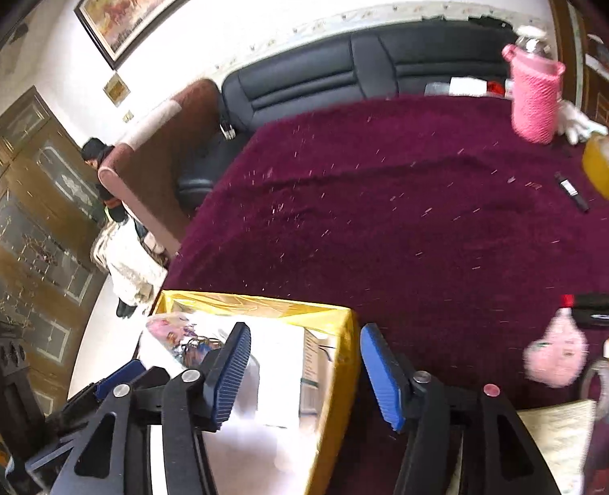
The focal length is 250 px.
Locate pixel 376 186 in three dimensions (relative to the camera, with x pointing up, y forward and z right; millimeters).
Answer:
(75, 285, 87)

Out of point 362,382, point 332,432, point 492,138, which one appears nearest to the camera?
point 332,432

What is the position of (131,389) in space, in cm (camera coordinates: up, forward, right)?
(-4.9, 6.1, -6.2)

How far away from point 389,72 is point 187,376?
1303mm

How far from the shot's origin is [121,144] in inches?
34.32

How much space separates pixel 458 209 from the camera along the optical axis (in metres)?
0.222

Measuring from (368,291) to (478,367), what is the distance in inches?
4.62

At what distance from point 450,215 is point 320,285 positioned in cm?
15.3

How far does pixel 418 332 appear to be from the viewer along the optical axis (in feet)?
0.569

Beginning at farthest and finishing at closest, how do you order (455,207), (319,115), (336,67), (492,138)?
1. (336,67)
2. (319,115)
3. (492,138)
4. (455,207)

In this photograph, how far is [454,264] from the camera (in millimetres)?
193

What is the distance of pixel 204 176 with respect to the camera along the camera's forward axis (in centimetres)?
111.3

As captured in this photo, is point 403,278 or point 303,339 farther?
point 403,278

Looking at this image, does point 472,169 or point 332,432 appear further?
point 472,169

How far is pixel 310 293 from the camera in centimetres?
23.3

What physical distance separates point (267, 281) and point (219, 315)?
2.53 inches

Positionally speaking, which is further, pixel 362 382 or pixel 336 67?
pixel 336 67

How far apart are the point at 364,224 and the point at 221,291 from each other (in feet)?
0.593

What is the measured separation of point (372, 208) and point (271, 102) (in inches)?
48.34

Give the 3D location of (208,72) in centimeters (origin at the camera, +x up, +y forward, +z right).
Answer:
(122.9, 130.6, -66.1)

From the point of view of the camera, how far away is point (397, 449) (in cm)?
12.4

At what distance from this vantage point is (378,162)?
0.310 meters

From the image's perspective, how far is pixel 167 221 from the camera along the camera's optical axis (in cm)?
116.3
